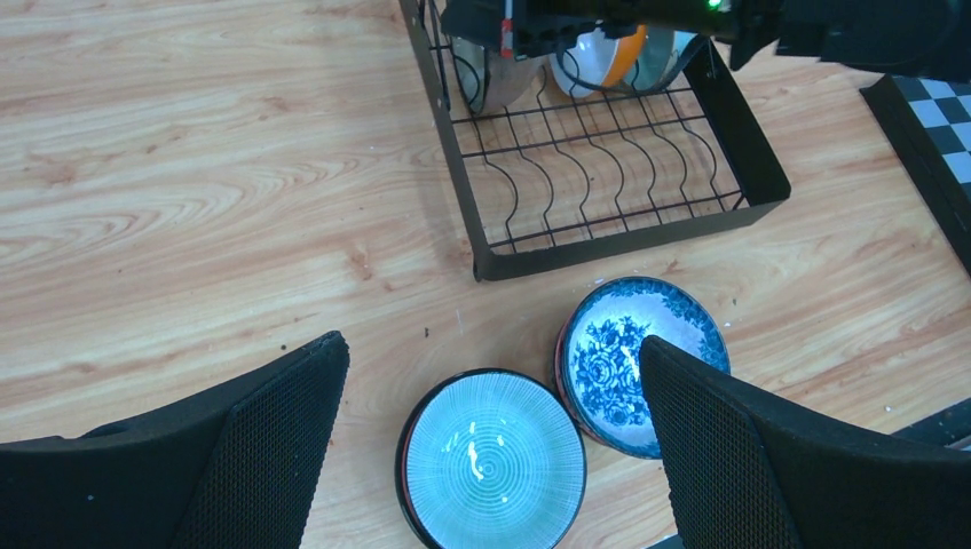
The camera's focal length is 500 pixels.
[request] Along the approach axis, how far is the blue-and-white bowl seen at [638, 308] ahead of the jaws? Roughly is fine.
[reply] Around 5 in
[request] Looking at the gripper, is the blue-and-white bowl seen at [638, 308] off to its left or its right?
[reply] Right
